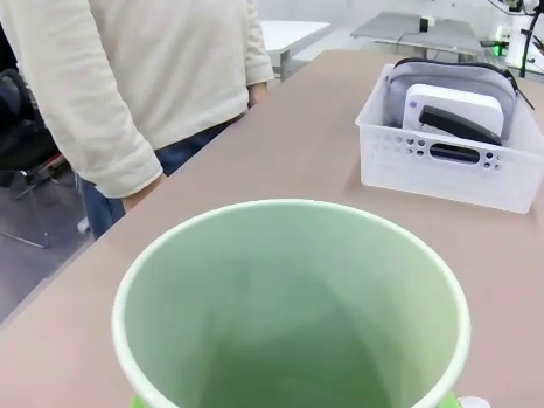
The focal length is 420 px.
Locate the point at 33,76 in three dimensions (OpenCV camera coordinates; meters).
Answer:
(-0.278, -0.156, 0.429)

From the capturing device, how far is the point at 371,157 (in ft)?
1.452

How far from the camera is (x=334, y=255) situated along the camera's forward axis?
0.131 metres

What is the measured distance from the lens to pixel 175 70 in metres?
0.559

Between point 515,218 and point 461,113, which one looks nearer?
point 515,218

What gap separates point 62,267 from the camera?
164.1 cm

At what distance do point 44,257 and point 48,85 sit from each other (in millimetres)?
1520

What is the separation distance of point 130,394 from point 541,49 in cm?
256.4

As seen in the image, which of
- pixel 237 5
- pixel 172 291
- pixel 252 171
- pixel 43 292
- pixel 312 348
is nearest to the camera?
pixel 172 291

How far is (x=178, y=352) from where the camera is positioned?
0.398ft

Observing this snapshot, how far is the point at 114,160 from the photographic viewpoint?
1.574 feet

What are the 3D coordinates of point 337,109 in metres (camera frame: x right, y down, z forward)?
(0.107, -0.155, 0.671)

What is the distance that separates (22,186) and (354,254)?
8.377ft

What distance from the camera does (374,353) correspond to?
0.132 metres

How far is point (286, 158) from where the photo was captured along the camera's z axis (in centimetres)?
52.5

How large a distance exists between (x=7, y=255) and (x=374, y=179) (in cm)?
188.4

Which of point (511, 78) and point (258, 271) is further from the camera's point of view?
point (511, 78)

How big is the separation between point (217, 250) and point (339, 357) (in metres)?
0.059

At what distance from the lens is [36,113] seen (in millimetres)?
2066

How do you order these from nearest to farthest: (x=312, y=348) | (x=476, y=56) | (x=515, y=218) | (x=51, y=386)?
1. (x=312, y=348)
2. (x=51, y=386)
3. (x=515, y=218)
4. (x=476, y=56)

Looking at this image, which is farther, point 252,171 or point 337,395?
point 252,171

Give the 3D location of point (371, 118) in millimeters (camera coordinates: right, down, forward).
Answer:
(121, -105, 497)

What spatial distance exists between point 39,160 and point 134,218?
1.574 m
